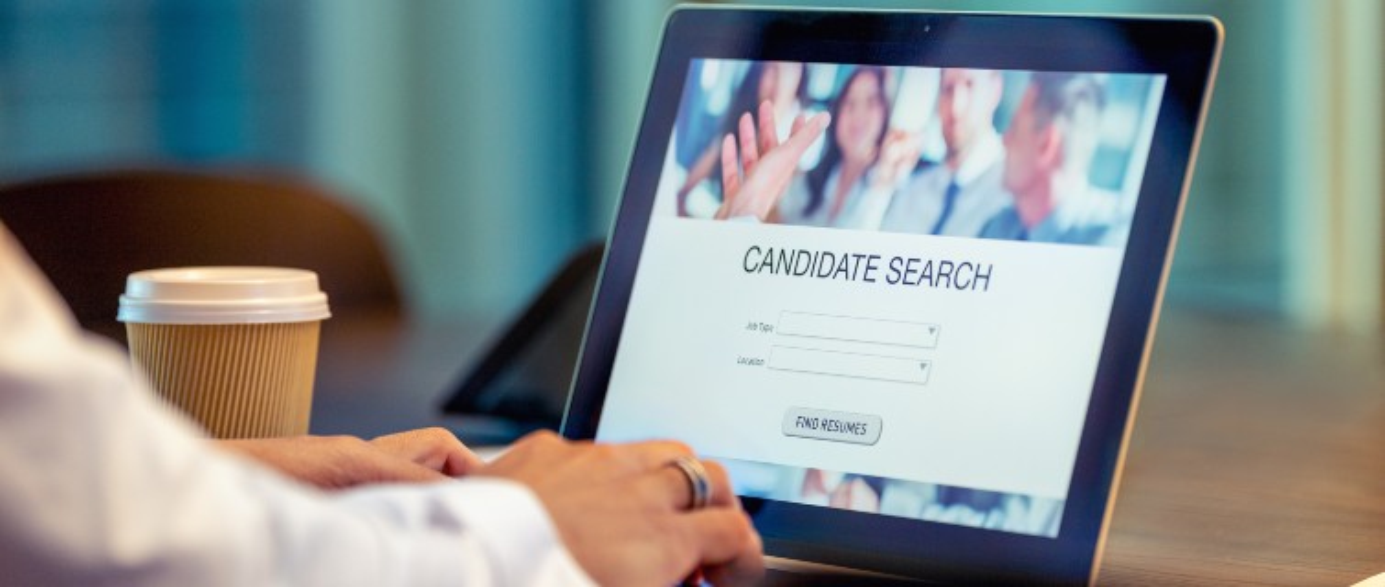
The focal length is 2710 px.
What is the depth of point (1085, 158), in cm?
111.2
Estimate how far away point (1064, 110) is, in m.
1.123
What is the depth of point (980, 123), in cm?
114.0
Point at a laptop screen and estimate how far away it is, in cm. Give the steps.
Pixel: (883, 279)
Edges: (608, 389), (1141, 180)
Span in the image = sqrt((1141 - 608)^2 + (389 - 180)^2) = 573 px
Physical span: about 24.0 cm
Depth = focal length * physical span / span in the image = 2710 * 24.0 / 573 = 113.5 cm
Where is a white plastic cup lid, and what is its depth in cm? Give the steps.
Pixel: (222, 296)
Edges: (121, 298), (325, 296)
Span in the image = sqrt((325 - 121)^2 + (298 - 296)^2) = 204 px
Physical span: about 9.0 cm
Depth = focal length * physical span / span in the image = 2710 * 9.0 / 204 = 119.6 cm
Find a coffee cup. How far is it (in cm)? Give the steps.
Pixel: (228, 343)
Edges: (121, 298), (312, 382)
Span in the image = sqrt((312 - 121)^2 + (382 - 298)^2) = 209 px
Physical span: about 9.3 cm
Depth = focal length * physical span / span in the image = 2710 * 9.3 / 209 = 120.6 cm
